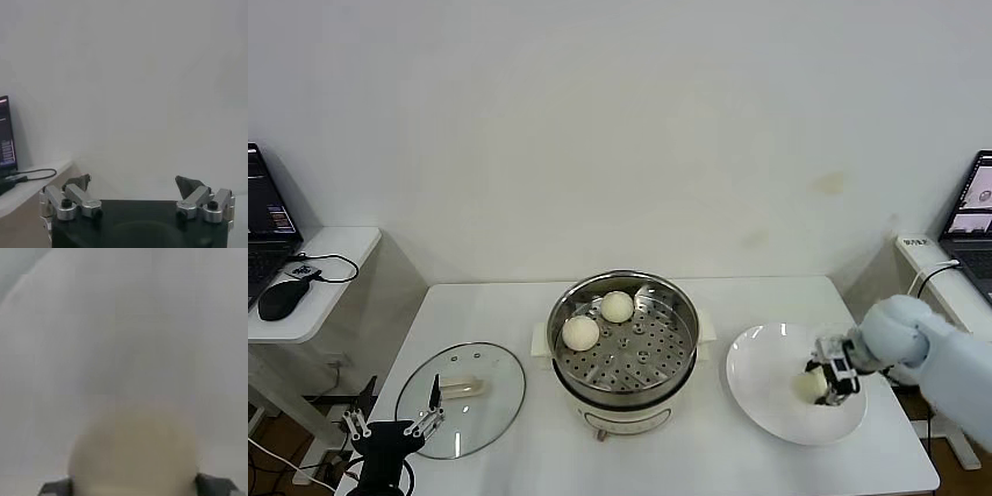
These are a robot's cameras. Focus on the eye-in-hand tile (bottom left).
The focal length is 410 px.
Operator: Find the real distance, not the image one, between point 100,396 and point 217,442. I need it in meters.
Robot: roughly 0.087 meters
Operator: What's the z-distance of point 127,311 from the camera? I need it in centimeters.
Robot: 26.3 centimeters.
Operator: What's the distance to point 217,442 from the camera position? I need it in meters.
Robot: About 0.280 meters from the camera.
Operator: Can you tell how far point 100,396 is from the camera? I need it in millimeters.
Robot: Around 261 millimeters.
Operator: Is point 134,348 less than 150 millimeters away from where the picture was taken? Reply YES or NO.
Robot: NO
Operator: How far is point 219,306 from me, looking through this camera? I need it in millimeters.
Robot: 277 millimeters or so.
